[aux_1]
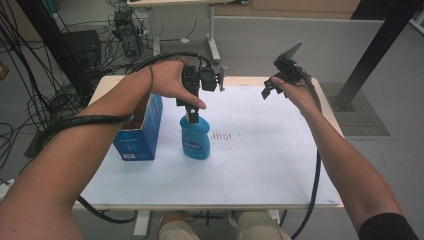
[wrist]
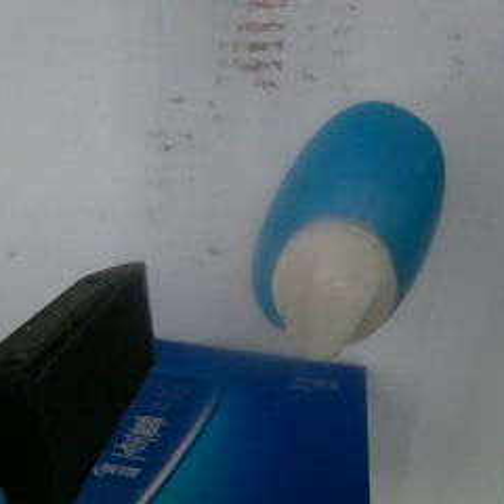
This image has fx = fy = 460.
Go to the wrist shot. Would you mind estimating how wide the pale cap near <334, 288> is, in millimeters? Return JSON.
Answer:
{"estimate_mm": 35}
